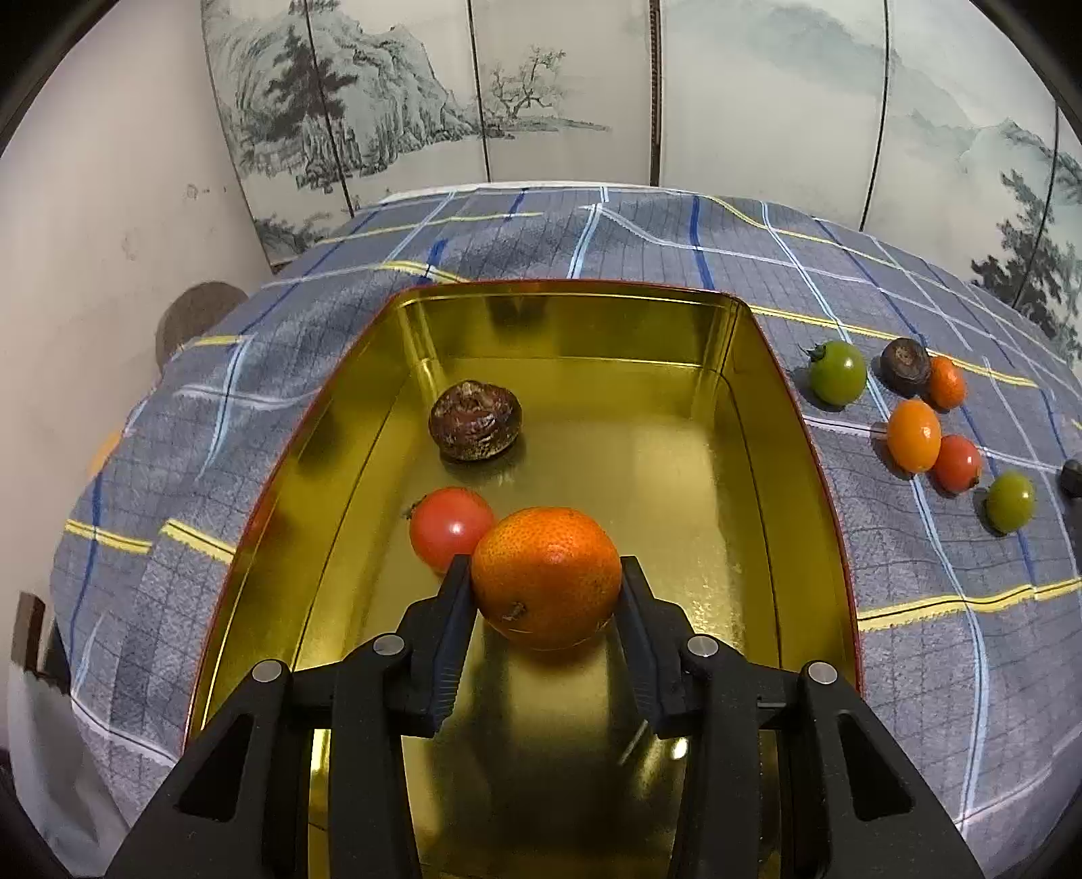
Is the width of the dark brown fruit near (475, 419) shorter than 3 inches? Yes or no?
Yes
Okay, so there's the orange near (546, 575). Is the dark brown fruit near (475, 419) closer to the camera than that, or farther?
Farther
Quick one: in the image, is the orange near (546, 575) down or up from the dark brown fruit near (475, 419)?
Down
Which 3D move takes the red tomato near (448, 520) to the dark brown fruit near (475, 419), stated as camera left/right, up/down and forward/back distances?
0.1 inches to the right; 1.4 inches up; 1.3 inches forward
